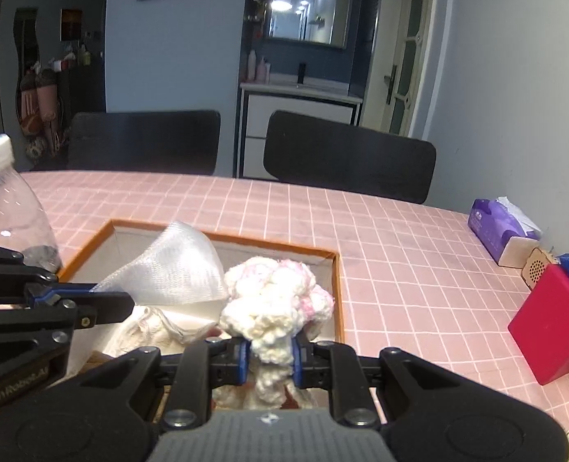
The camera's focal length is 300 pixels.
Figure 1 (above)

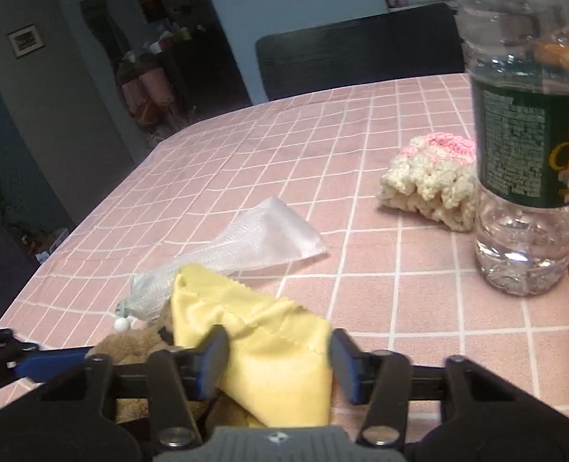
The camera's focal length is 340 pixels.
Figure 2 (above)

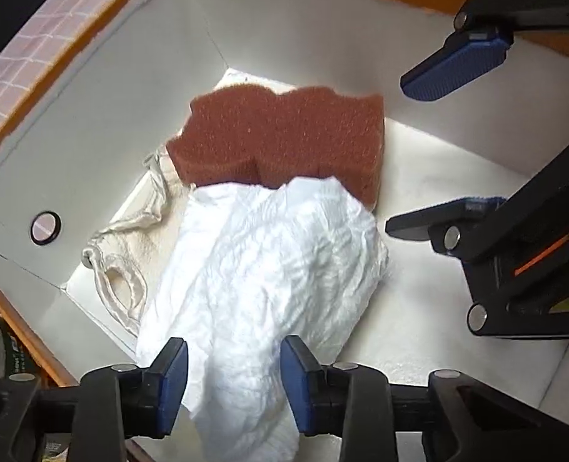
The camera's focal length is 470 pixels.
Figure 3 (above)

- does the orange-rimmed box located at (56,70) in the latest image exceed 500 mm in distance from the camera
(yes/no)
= No
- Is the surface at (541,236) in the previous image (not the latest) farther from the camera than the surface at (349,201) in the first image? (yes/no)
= No
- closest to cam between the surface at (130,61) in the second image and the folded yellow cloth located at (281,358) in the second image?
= folded yellow cloth located at (281,358) in the second image
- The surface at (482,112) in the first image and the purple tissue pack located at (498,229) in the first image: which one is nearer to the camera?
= purple tissue pack located at (498,229) in the first image
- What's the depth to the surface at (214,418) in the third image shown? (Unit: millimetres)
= 150
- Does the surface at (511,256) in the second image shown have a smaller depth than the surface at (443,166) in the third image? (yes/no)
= Yes
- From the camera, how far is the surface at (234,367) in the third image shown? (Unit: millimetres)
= 150
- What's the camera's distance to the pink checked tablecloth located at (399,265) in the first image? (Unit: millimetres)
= 448
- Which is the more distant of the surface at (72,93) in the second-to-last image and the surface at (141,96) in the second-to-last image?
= surface at (141,96) in the second-to-last image
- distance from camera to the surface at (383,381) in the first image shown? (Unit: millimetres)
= 81
